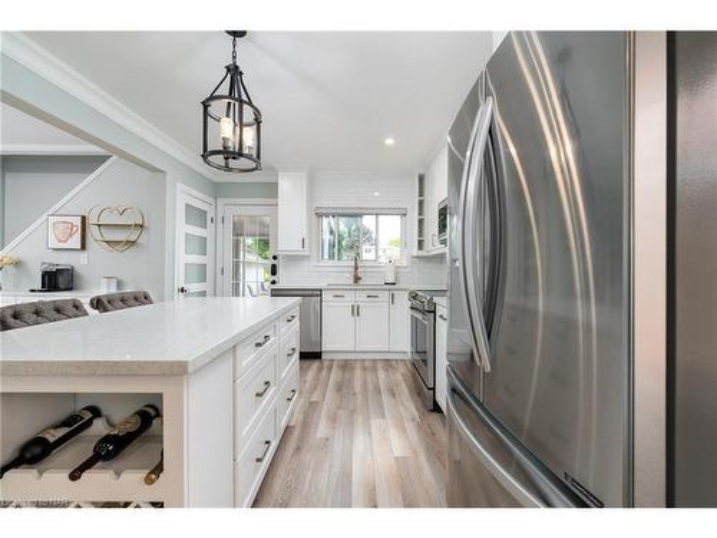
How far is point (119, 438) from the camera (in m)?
0.96
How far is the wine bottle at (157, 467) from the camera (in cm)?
86.2
